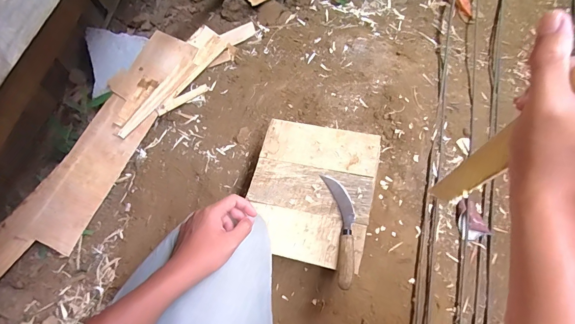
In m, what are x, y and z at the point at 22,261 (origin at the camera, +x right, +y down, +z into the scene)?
(-0.595, 0.223, 0.767)

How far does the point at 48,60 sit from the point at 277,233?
670 millimetres

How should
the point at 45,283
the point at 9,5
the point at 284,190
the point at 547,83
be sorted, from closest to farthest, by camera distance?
the point at 547,83, the point at 9,5, the point at 284,190, the point at 45,283

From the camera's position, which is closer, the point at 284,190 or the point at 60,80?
the point at 284,190

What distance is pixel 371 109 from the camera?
826 millimetres

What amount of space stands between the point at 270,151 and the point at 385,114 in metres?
0.318

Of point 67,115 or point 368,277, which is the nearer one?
point 368,277

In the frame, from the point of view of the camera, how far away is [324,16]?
3.363 ft

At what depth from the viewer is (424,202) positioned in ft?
2.599

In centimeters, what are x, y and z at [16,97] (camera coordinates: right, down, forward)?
(-58.1, -13.8, 73.4)

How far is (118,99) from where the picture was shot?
87.5 cm

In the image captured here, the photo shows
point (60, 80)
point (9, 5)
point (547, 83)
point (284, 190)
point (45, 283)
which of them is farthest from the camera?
point (60, 80)

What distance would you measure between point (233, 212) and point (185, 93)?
518mm

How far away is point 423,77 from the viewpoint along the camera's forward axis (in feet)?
3.000

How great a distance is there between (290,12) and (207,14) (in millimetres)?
263

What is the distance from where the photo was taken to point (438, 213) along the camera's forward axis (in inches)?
31.25

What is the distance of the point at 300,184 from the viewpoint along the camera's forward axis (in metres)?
0.664

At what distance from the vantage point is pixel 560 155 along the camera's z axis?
235 mm

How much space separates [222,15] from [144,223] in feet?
2.136

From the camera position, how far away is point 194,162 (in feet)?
2.774

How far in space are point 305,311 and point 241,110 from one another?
1.678ft

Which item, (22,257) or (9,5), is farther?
(22,257)

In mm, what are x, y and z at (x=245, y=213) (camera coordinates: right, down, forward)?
(-64, 77, 515)
